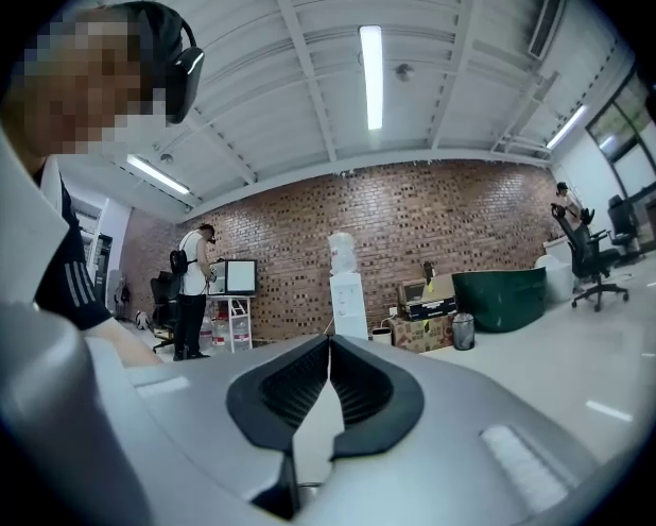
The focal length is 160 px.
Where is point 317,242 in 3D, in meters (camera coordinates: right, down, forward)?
(-0.135, -0.268, 2.110)

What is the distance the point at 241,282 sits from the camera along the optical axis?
1.927 metres

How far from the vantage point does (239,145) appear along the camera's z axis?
181.1 centimetres

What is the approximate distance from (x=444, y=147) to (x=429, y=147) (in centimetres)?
34.6

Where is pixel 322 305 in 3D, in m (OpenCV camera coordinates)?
(-0.074, 0.534, 1.981)

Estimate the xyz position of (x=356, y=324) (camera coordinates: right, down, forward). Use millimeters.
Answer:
(266, 589, 1466)

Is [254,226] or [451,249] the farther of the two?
[254,226]

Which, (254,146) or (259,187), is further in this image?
(259,187)

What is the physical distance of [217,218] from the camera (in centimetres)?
256.5

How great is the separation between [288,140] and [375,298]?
2.443 m

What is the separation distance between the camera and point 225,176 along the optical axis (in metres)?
2.286

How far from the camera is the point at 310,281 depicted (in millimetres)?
2051

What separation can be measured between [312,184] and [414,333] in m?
2.336

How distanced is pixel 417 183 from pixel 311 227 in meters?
1.676

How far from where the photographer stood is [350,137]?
193.1 cm

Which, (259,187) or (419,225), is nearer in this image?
(419,225)

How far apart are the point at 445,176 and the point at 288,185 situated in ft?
8.086

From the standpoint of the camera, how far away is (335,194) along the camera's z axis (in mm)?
2177

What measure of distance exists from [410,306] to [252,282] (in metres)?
1.901

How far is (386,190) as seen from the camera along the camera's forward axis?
2054mm

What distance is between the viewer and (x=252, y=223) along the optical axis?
93.18 inches
